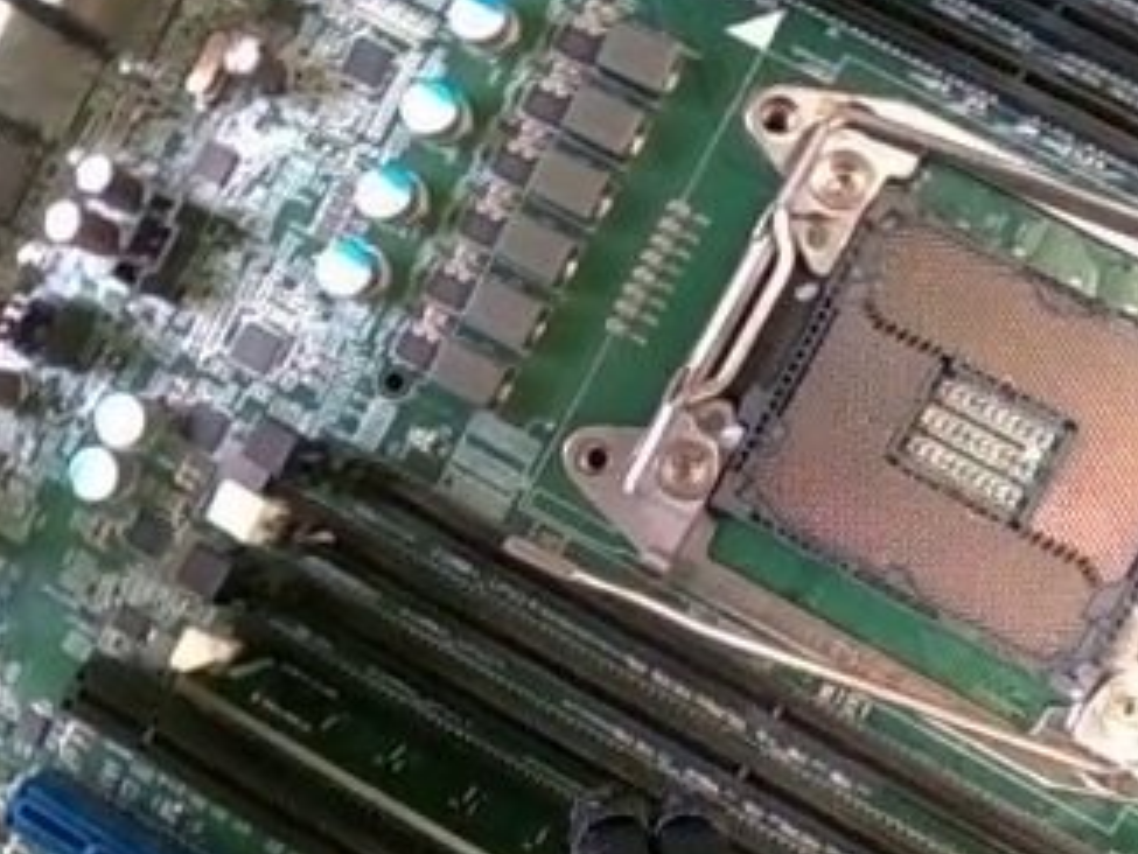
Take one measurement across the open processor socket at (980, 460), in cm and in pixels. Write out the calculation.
True size ≈ 6.4 cm
Opposite edges: (920, 615), (1087, 188)
Size in the image = √((1087 − 920)² + (615 − 188)²) = 458 px
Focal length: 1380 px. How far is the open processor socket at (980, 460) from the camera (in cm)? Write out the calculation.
Distance from the camera = focal length × true size ÷ size in the image = 1380 × 6.4 ÷ 458 = 19.3 cm
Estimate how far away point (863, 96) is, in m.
0.20
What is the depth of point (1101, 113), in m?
0.19
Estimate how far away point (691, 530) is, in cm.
19.9
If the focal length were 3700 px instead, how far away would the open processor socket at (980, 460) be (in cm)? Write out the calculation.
Distance from the camera = focal length × true size ÷ size in the image = 3700 × 6.4 ÷ 458 = 51.7 cm
